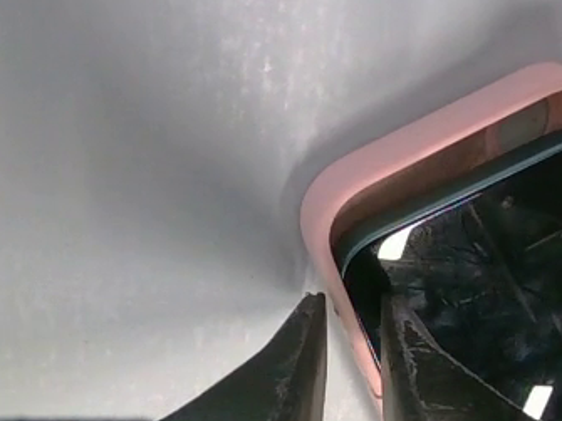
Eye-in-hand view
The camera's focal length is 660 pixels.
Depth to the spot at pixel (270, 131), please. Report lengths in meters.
0.128
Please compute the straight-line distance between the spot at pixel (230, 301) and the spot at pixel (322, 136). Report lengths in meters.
0.041
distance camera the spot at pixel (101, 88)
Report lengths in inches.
4.5
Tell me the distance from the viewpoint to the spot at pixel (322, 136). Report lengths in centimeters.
13.2
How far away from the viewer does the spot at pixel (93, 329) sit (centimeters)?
13.5
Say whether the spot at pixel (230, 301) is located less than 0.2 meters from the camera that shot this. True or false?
true
